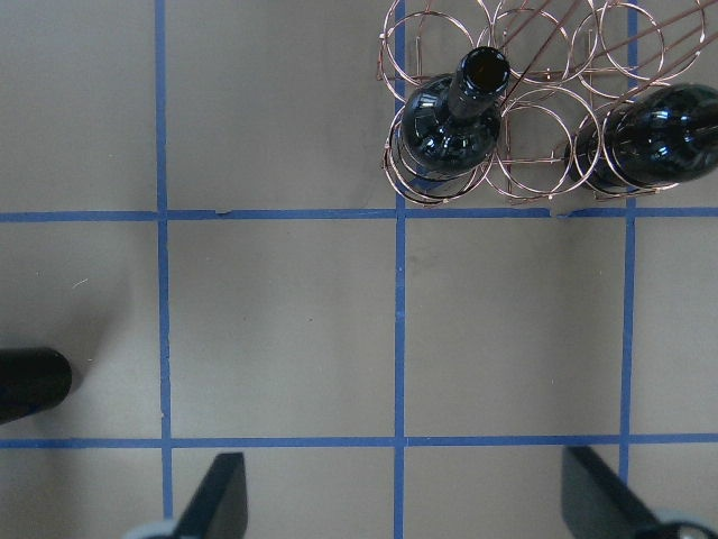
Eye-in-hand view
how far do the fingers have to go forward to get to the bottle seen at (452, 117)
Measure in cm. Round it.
19 centimetres
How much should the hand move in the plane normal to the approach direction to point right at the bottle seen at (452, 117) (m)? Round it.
Right 0.05 metres, up 0.14 metres
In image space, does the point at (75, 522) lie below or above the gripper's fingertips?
Below
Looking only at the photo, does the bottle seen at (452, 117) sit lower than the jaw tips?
No
